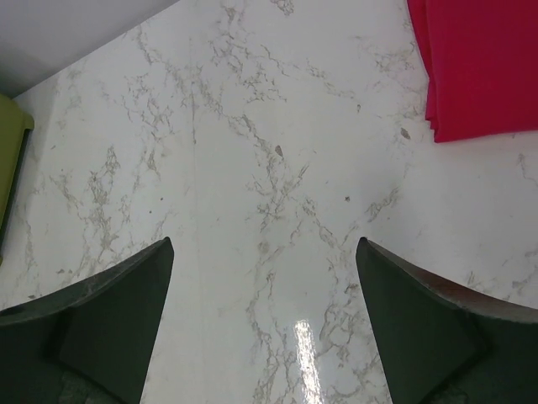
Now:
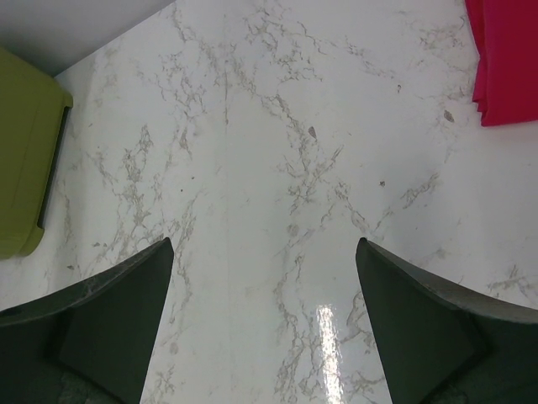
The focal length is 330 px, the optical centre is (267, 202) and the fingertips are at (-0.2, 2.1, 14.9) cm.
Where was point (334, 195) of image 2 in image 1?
[302, 212]
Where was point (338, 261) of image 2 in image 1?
[309, 276]
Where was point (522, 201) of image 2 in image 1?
[475, 211]
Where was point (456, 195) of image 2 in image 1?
[416, 208]
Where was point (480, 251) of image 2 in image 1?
[440, 260]
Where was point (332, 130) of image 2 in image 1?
[298, 149]
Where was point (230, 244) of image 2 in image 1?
[201, 264]
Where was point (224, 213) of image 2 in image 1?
[194, 233]
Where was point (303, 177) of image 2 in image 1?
[272, 194]
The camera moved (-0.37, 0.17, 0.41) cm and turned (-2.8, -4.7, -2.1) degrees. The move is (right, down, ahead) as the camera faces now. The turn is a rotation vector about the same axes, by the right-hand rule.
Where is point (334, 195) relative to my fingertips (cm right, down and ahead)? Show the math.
In image 1: (302, 212)
Lens distortion: small
Without the rotation = (302, 212) rotated by (2.8, 4.7, 2.1) degrees = (330, 198)
Shift in x = 330 - 334 = -4 px, too small to triangulate
Depth ≈ 32.0 cm
Right of the camera = (x - centre x) · depth / focal length = (334 - 267) · 32.0 / 330 = 6.5 cm
Down from the camera = (y - centre y) · depth / focal length = (195 - 202) · 32.0 / 330 = -0.7 cm
Offset = (right, down, depth) - fingertips = (6.5, -0.7, 32.0) - (-0.2, 2.1, 14.9) = (6.7, -2.8, 17.1) cm
Would closing now pinch that exact spot? no
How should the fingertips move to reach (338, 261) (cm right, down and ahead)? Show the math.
In image 1: (309, 276)
Lens distortion: small
Without the rotation = (309, 276) rotated by (2.8, 4.7, 2.1) degrees = (334, 262)
Shift in x = 334 - 338 = -4 px, too small to triangulate
Depth ≈ 30.3 cm
Right of the camera = (x - centre x) · depth / focal length = (338 - 267) · 30.3 / 330 = 6.5 cm
Down from the camera = (y - centre y) · depth / focal length = (261 - 202) · 30.3 / 330 = 5.4 cm
Offset = (right, down, depth) - fingertips = (6.5, 5.4, 30.3) - (-0.2, 2.1, 14.9) = (6.7, 3.3, 15.4) cm
Would closing now pinch that exact spot? no
